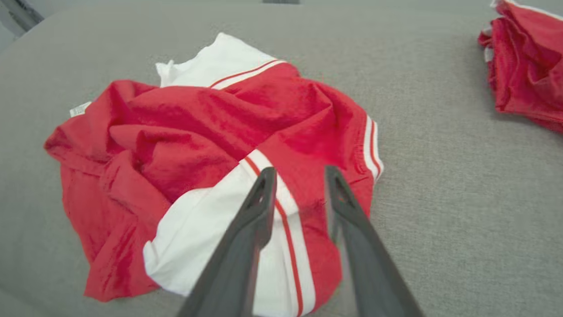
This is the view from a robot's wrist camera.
* **pixel (197,109) observed depth:** 8.8 inches
* **dist pixel (197,109) to pixel (182,120):** 0.7 inches
* **pixel (186,92) / pixel (96,126) distance:** 3.9 inches
* **pixel (522,111) z distance from camera:** 8.5 inches
* **pixel (261,100) distance from viewpoint:** 9.0 inches
* **depth of pixel (548,32):** 8.8 inches
